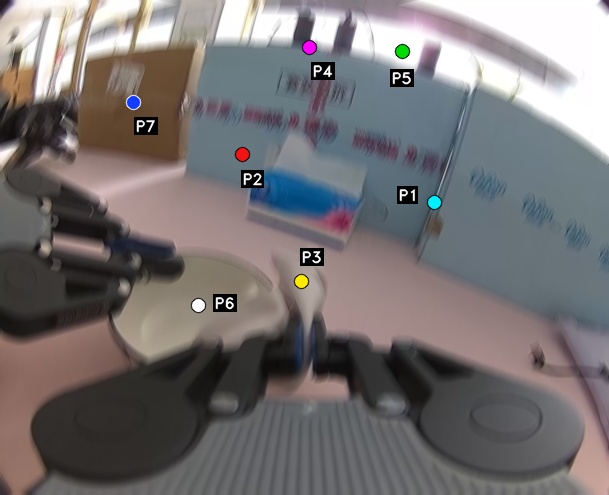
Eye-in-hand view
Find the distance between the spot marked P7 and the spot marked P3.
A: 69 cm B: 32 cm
A: 69 cm
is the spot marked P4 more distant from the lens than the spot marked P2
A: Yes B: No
B: No
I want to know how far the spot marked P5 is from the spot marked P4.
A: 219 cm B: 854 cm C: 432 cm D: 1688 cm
A: 219 cm
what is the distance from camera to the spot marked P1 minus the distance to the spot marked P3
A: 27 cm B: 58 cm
A: 27 cm
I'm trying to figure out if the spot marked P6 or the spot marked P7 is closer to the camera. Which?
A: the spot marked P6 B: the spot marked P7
A: the spot marked P6
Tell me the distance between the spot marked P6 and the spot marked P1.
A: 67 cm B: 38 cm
B: 38 cm
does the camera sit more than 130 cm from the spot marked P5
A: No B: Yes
B: Yes
